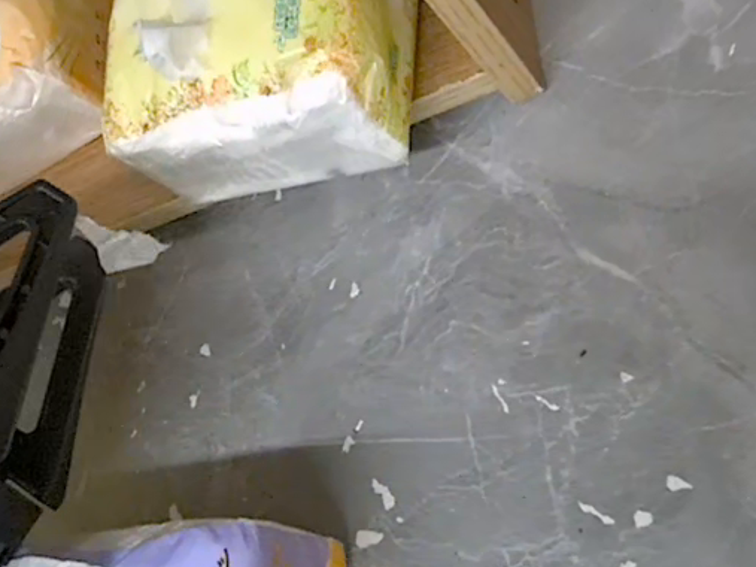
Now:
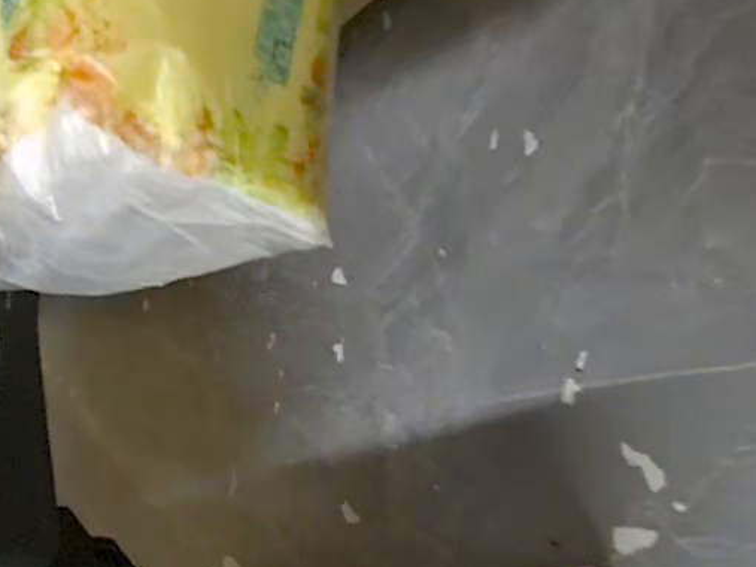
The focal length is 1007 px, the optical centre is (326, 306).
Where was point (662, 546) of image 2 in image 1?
[384, 543]
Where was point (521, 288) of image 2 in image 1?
[329, 376]
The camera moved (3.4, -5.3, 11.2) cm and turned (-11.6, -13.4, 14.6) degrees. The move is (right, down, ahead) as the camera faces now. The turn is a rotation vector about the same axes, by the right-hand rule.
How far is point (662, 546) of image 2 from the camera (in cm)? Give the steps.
Same point in image 1: (384, 543)
Lens distortion: small, but non-square pixels can throw off triangulation
Depth ≈ 19.2 cm
